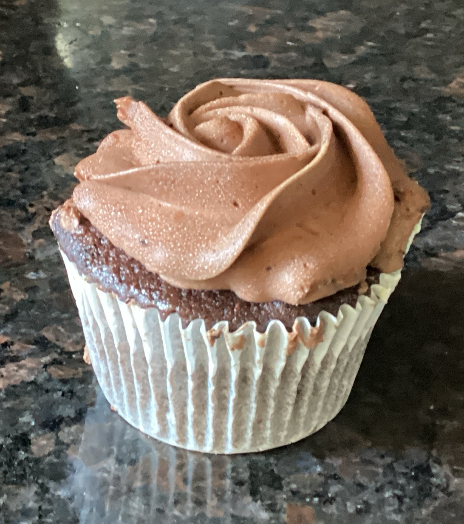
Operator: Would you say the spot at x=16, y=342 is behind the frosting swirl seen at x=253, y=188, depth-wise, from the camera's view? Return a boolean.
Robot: true
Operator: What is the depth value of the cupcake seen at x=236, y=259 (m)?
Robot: The camera is 0.162m from the cupcake seen at x=236, y=259.
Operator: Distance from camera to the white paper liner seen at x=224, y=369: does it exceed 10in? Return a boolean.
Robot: false
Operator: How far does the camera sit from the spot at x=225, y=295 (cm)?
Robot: Roughly 16.8cm.
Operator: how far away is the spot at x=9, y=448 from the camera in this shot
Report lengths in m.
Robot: 0.197m from the camera.
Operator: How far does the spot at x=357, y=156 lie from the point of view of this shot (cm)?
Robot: Maybe 17.5cm.
